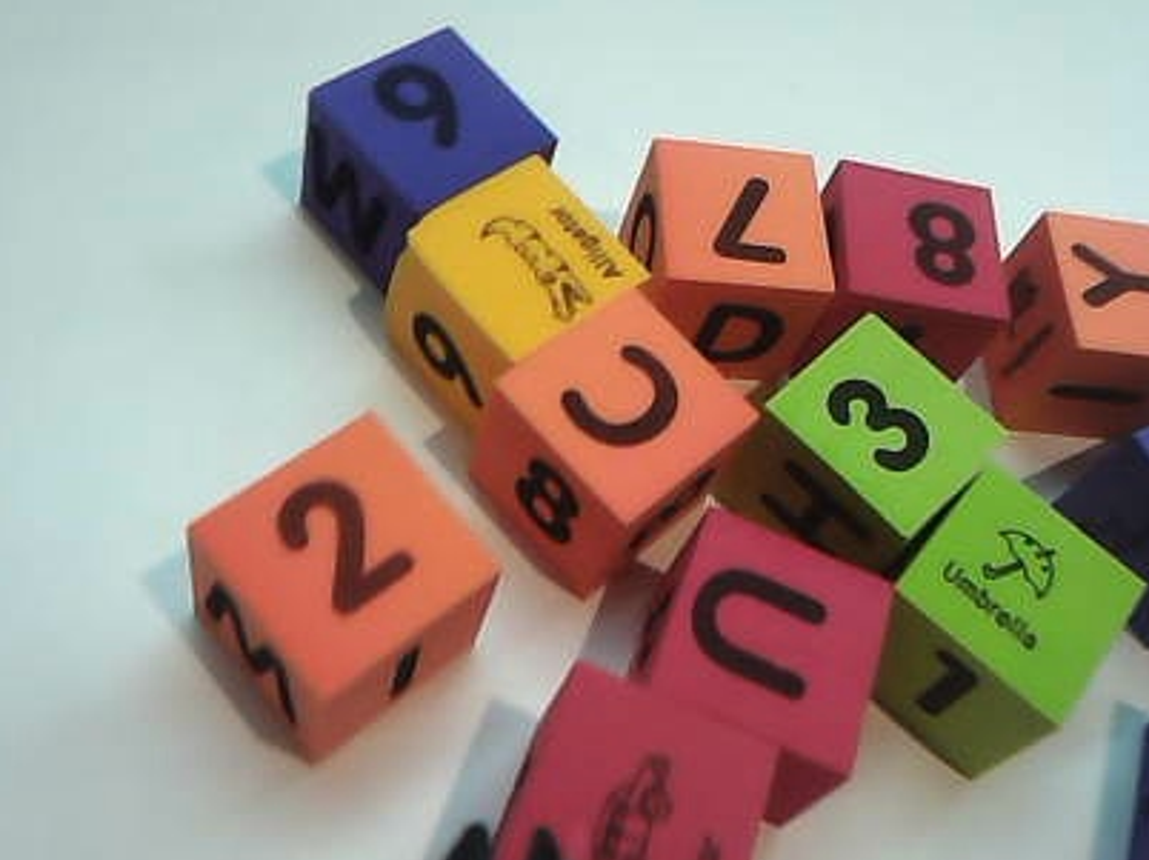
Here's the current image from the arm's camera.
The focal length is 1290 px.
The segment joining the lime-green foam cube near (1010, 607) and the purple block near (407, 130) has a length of 204 mm.
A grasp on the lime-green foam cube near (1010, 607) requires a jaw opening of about 51 mm.
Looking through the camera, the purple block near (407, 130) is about 360 mm away.
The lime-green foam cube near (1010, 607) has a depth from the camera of 325 mm.
